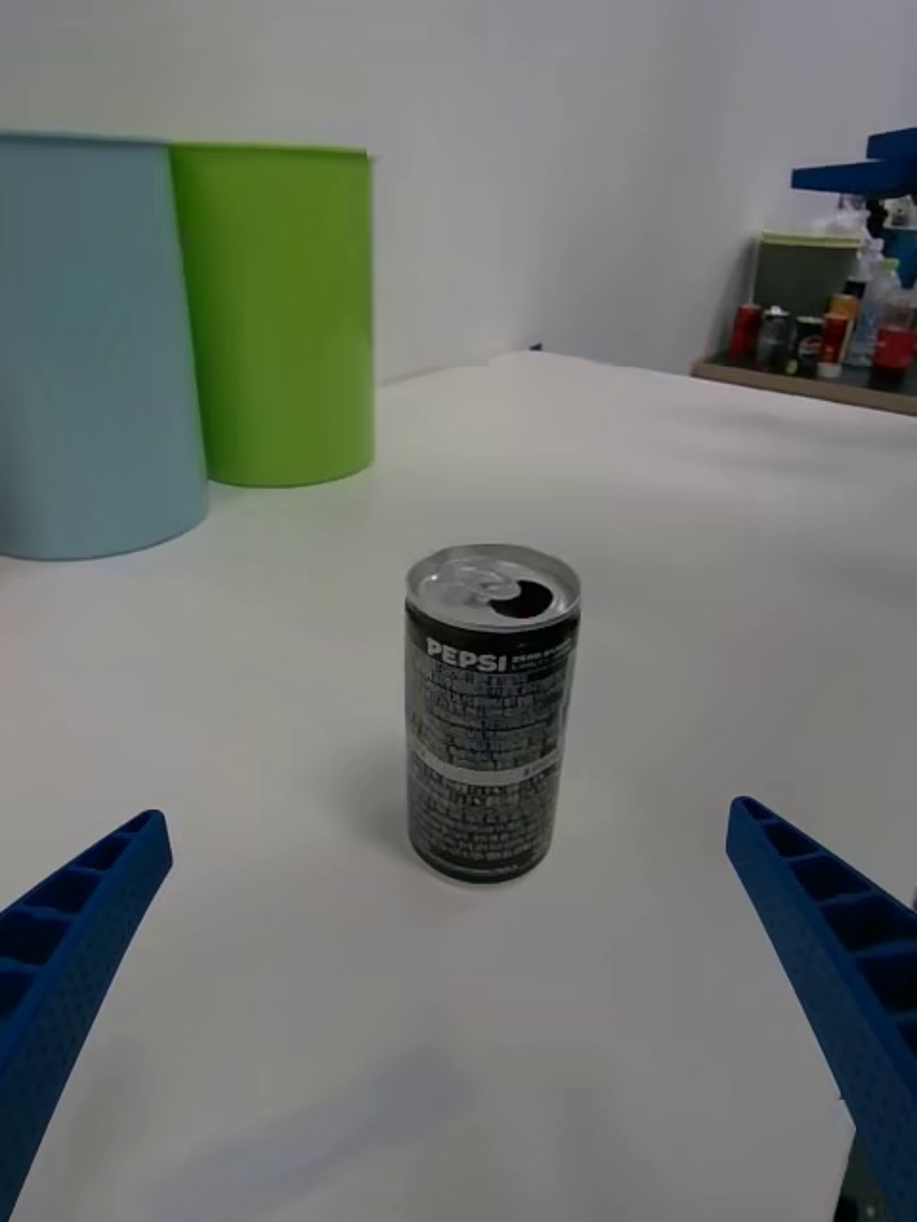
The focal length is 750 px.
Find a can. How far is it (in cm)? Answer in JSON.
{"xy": [488, 655], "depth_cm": 20.6}
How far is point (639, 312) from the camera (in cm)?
127.1
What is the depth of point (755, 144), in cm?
140.1
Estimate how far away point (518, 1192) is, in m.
0.172
